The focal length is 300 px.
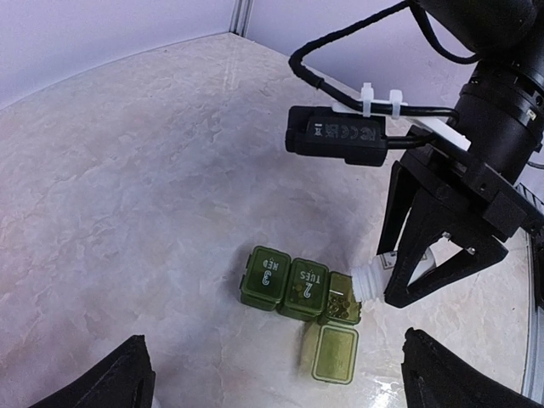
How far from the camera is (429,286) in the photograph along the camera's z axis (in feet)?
0.527

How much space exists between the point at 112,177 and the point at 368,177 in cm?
28.1

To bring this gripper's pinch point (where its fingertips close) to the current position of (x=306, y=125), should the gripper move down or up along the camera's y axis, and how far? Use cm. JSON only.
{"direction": "up", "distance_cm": 9.1}

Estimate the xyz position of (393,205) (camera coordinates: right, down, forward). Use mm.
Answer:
(80, 1, 190)

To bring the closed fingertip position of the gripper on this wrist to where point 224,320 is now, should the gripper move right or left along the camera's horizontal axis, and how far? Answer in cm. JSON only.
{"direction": "left", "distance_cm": 3.5}

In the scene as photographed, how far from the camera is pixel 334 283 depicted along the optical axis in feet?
0.700

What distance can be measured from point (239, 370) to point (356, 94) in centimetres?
48.6

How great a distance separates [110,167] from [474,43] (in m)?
0.307

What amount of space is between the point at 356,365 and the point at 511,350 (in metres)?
0.195

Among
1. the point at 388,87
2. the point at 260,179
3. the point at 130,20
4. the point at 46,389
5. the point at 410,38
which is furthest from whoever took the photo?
the point at 388,87

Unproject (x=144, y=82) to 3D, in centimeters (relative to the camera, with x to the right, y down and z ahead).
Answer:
(-18.4, -17.5, 38.2)

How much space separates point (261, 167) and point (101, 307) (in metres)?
0.205

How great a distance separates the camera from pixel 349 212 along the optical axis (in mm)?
298

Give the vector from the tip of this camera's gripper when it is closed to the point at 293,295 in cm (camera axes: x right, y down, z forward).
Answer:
(1.3, 1.1, 10.4)

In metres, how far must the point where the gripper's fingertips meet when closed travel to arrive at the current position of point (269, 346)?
0.109

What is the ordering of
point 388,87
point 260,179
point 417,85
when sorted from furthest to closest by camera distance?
point 388,87 → point 417,85 → point 260,179

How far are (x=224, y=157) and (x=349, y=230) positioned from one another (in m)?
0.148

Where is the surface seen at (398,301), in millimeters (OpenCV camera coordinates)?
(79, 61, 171)

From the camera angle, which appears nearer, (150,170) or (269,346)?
(269,346)

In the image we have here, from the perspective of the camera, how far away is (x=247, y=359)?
0.183 meters

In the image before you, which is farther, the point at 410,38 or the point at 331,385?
the point at 410,38

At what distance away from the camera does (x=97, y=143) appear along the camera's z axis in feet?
0.930

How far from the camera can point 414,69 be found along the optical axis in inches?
19.83

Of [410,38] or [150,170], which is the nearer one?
[150,170]

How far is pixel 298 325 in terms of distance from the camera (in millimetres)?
208

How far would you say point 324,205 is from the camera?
0.297 metres

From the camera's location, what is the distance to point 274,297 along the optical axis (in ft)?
0.636
